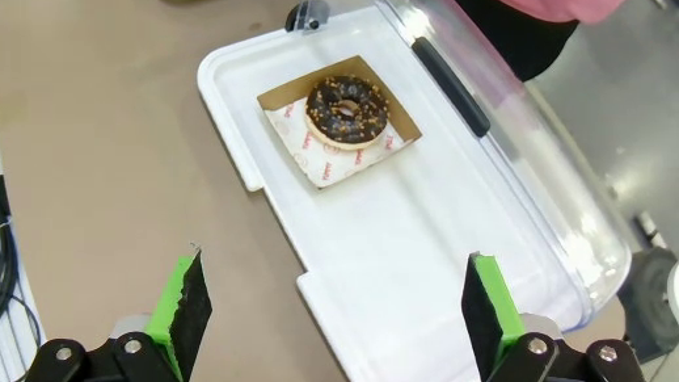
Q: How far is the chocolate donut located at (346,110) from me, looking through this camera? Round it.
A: The camera sees the chocolate donut located at (346,110) at a depth of 53 centimetres.
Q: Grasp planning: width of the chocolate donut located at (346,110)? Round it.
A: To grasp the chocolate donut located at (346,110), the gripper must open about 9 centimetres.
